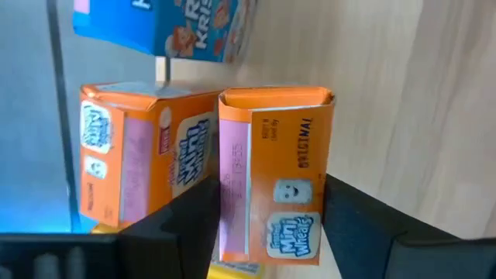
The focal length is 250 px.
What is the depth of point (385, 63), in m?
0.180
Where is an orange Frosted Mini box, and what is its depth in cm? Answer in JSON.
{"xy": [274, 118], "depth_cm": 8.4}
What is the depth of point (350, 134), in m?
0.197
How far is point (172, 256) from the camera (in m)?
0.052
